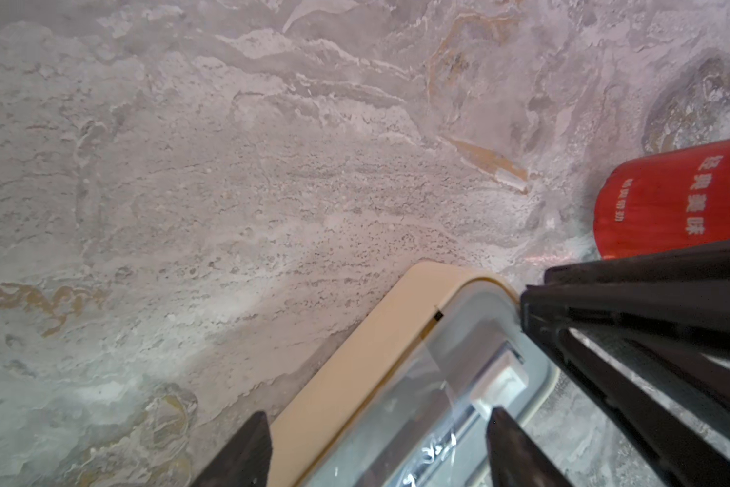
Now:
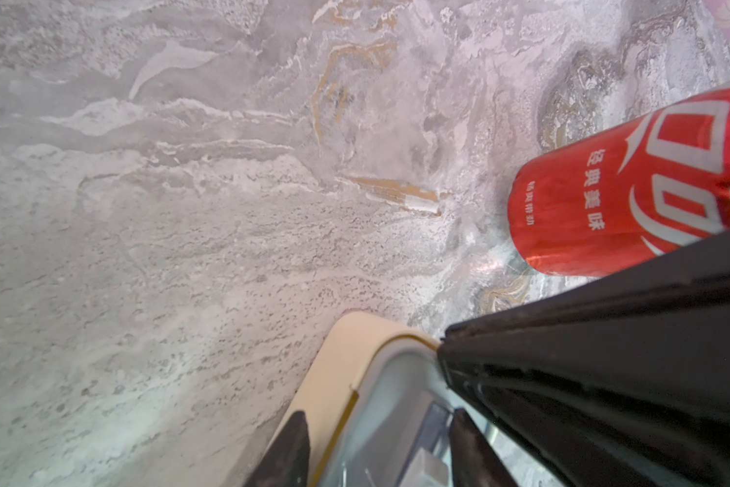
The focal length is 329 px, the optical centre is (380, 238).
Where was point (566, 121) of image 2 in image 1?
[677, 129]
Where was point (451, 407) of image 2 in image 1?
[520, 351]
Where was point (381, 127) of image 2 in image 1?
[488, 98]
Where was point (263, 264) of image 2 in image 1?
[361, 199]
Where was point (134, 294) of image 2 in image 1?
[258, 196]
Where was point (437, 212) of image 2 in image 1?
[523, 190]
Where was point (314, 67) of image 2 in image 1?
[438, 30]
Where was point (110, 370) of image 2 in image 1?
[231, 252]
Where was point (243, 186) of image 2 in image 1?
[358, 126]
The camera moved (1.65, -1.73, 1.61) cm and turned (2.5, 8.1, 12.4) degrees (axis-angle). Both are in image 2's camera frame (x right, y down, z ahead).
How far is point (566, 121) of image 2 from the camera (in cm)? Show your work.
In image 1: (677, 129)
Lens distortion: small
Corrected for the turn = (677, 129) rotated by (-2.5, -8.1, -12.4) degrees = (574, 105)
Shift in y = 105 - 121 = -16 px
Pixels from centre = 105 - 238 = -133 px
Depth = (focal length × move down - pixels from centre × move ahead) / shift = (329 × (-1.73) - (-133) × 1.61) / (-16) = (-569.17 - (-214.13)) / (-16) = -355.04 / (-16) = 22.2 cm
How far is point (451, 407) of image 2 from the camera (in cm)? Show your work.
In image 1: (520, 351)
Lens distortion: small, but non-square pixels can throw off triangulation
Depth ≈ 10.4 cm
